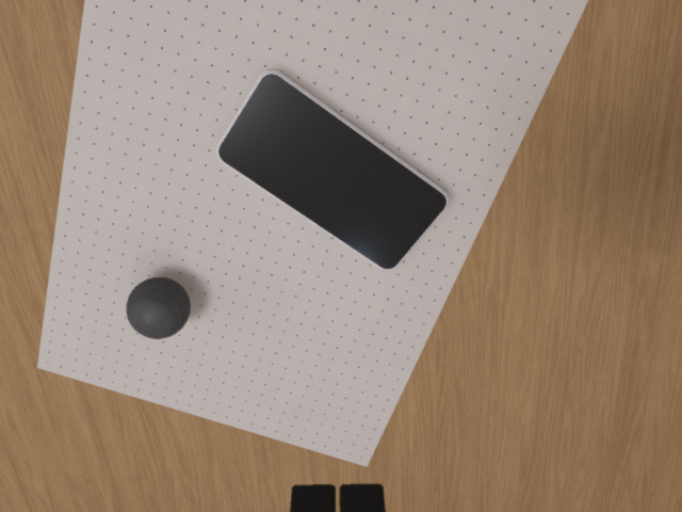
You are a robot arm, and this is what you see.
<question>How far are the ball at pixel [158, 307] and the phone at pixel [330, 171] from each other?
a) 2.2 centimeters
b) 14.5 centimeters
c) 4.1 centimeters
d) 7.7 centimeters</question>
<answer>b</answer>
<question>What's the spatial distance between pixel [606, 372] and pixel [383, 282]?
a) 9.9 centimeters
b) 18.1 centimeters</question>
<answer>b</answer>
<question>i need the depth for the phone at pixel [330, 171]
a) 90.9 centimeters
b) 37.4 centimeters
c) 141.7 centimeters
d) 58.3 centimeters</question>
<answer>b</answer>
<question>Is the ball at pixel [158, 307] at less than 30 centimeters from the camera?
a) No
b) Yes</question>
<answer>a</answer>
<question>How far into the scene is pixel [207, 104], counting from the camera?
a) 36.9 centimeters
b) 18.6 centimeters
c) 26.2 centimeters</question>
<answer>a</answer>
<question>Need depth of pixel [606, 372] from the camera.
a) 43.5 centimeters
b) 75.6 centimeters
c) 131.2 centimeters</question>
<answer>a</answer>
<question>Need depth of pixel [62, 230] from the camera.
a) 21.8 centimeters
b) 41.3 centimeters</question>
<answer>b</answer>
